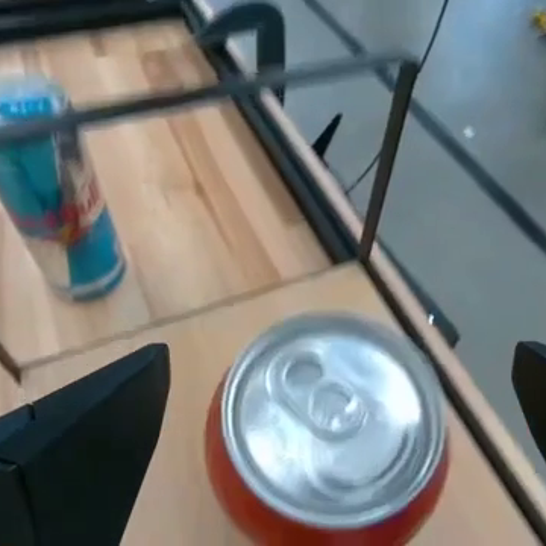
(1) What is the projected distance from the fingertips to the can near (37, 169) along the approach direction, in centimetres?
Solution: 14.9 cm
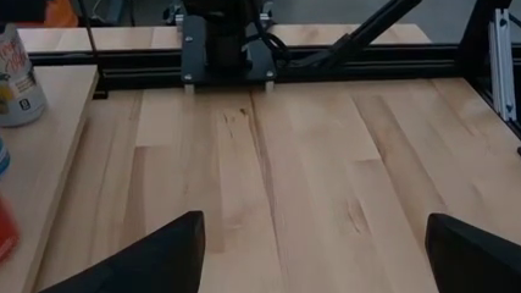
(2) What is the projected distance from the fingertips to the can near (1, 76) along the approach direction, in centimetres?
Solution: 26.3 cm
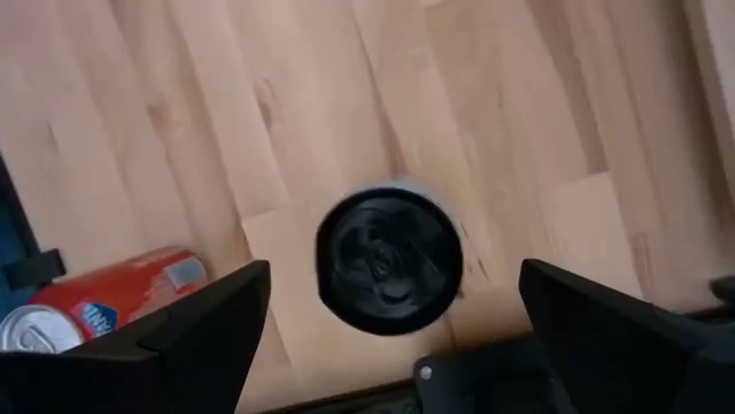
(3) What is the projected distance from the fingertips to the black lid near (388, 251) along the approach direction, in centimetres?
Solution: 2.1 cm
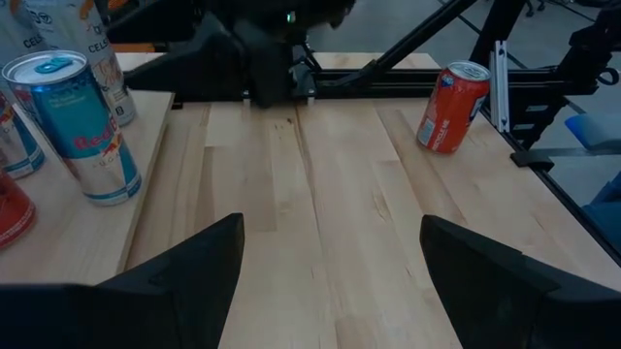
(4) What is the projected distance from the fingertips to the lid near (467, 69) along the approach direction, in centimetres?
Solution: 33.0 cm
